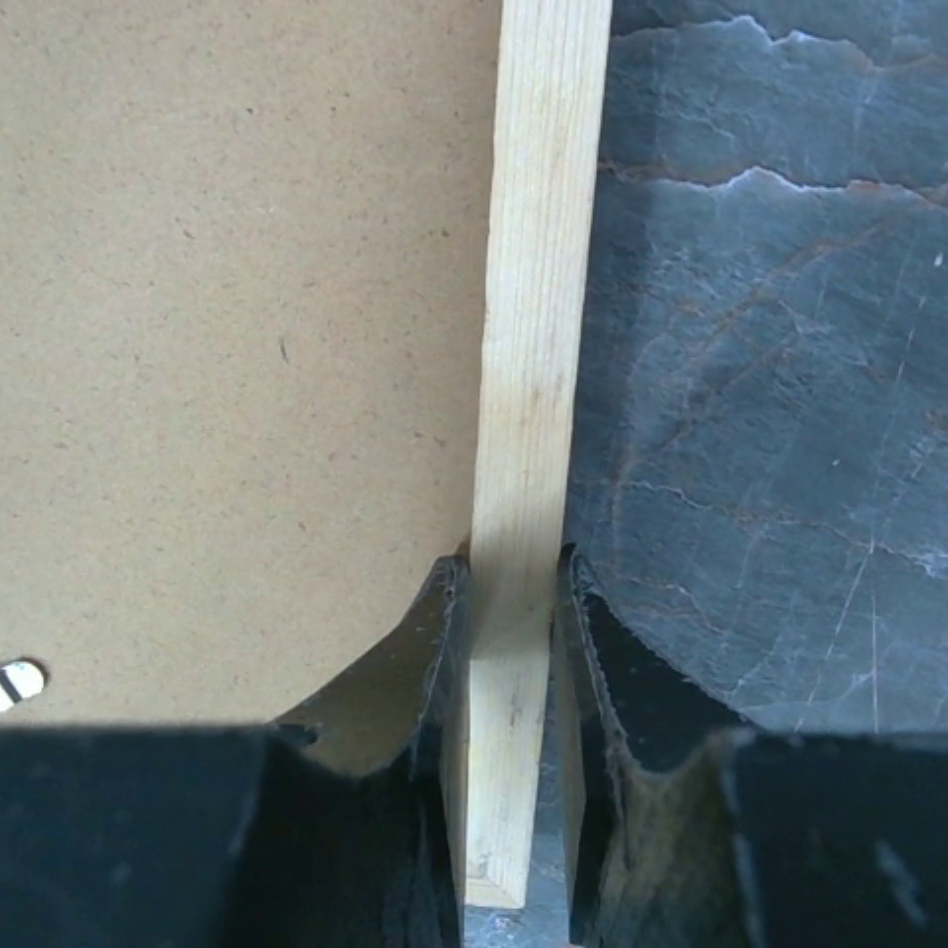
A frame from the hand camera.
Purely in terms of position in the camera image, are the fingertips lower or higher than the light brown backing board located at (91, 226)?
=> lower
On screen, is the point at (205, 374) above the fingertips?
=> yes
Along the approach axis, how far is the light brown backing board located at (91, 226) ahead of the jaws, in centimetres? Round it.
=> 4 centimetres
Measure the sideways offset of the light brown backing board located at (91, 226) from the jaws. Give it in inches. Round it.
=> left: 3 inches
